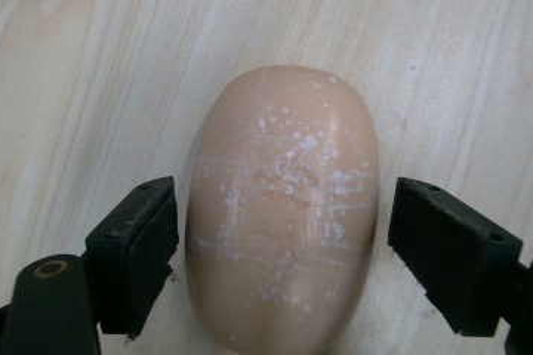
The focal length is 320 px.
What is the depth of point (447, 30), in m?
0.12
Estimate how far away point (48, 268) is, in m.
0.06
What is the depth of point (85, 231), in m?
0.12
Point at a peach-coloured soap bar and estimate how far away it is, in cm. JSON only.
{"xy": [283, 200], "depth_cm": 9.0}
